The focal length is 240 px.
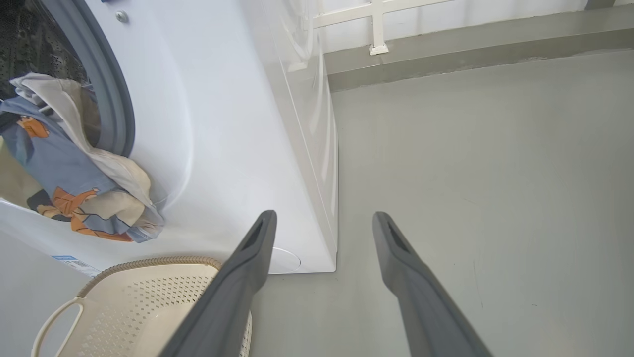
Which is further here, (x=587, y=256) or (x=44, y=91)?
(x=587, y=256)

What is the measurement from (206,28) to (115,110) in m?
0.144

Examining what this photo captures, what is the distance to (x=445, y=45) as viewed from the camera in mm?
781

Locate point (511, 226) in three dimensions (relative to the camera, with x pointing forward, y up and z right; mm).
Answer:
(406, -84, 332)

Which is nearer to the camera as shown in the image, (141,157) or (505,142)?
(141,157)

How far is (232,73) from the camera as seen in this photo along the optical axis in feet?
0.582

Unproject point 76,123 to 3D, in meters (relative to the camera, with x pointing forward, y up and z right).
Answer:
(0.234, 0.054, -0.238)

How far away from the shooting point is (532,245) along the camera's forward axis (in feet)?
1.234

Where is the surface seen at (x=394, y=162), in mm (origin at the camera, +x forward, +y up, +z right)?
(569, 33, 182)

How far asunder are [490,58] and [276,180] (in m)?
0.840

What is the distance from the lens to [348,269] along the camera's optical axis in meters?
0.431

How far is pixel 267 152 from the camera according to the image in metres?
0.228

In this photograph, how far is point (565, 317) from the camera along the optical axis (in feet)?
0.991

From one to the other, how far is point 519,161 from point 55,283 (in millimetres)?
1089

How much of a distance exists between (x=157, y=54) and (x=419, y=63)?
779 mm

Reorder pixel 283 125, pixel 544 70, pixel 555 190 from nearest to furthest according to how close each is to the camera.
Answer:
pixel 283 125 < pixel 555 190 < pixel 544 70

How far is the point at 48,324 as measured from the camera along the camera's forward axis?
1.037 ft

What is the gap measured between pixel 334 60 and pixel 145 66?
781 millimetres

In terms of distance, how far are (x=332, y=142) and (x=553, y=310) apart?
0.427 metres

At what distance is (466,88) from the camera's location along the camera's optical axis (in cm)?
69.8

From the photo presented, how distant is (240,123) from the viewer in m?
0.207

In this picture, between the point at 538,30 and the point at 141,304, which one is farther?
the point at 538,30

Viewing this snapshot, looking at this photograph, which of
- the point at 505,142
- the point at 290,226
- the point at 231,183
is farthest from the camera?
the point at 505,142
